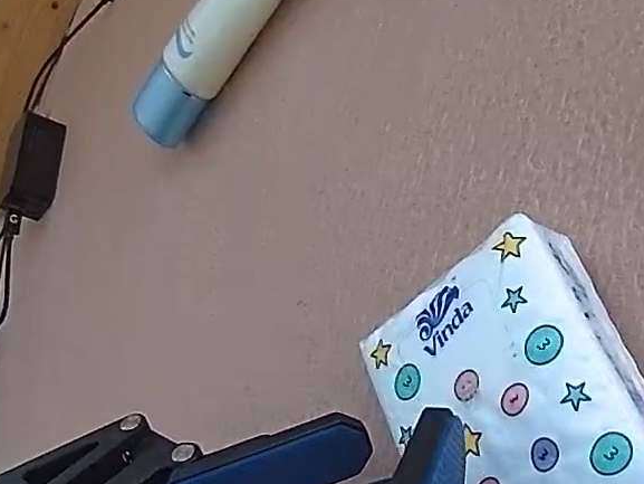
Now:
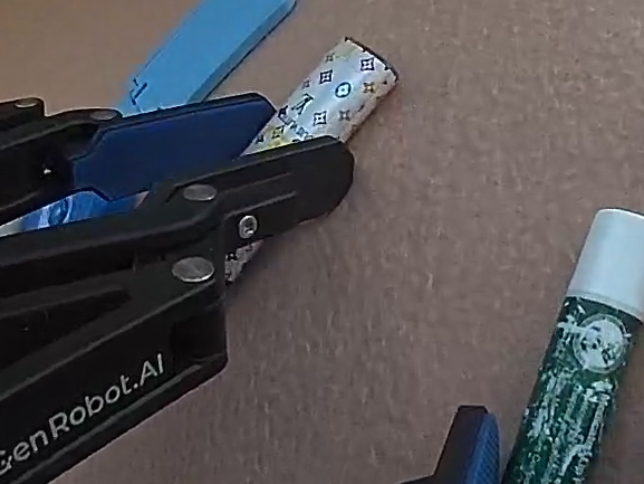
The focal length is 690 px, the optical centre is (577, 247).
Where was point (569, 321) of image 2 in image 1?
out of view
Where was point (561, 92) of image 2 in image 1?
out of view
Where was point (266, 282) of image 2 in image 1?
out of view
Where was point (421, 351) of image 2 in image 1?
out of view
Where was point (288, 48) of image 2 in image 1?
out of view
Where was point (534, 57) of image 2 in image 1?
out of view
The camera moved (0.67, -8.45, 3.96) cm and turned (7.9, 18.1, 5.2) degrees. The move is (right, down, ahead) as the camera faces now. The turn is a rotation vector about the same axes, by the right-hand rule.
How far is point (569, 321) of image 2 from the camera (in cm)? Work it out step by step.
In image 1: out of view, so can't triangulate
Estimated depth ≈ 12.7 cm
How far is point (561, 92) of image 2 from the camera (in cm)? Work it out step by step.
In image 1: out of view, so can't triangulate
Estimated depth ≈ 16.0 cm
